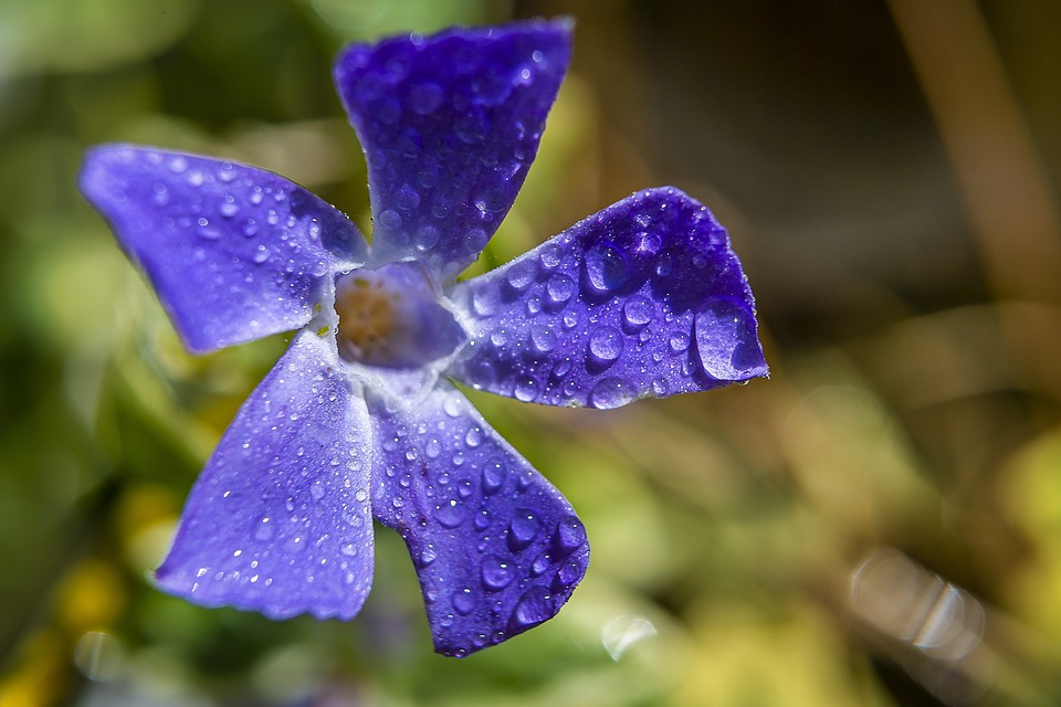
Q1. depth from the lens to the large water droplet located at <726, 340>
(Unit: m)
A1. approximately 0.090 m

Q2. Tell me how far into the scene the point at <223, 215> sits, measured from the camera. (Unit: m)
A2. approximately 0.086 m

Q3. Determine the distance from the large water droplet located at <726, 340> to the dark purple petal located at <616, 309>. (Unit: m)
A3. approximately 0.007 m

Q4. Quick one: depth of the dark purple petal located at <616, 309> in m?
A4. approximately 0.093 m

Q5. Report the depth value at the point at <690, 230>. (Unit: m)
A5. approximately 0.090 m

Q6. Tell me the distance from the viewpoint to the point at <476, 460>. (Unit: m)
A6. approximately 0.095 m

